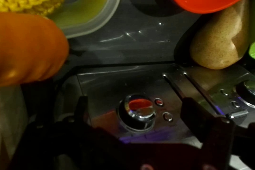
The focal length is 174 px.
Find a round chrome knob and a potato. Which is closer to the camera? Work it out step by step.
Round chrome knob: at (138, 110), depth ≈ 15.8 cm
Potato: at (217, 42), depth ≈ 21.6 cm
Depths: 15.8 < 21.6
Closer: round chrome knob
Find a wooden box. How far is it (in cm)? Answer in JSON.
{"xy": [8, 118], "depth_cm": 14.2}
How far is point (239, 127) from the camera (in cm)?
11.7
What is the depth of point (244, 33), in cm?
21.1
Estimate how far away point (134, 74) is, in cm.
21.2
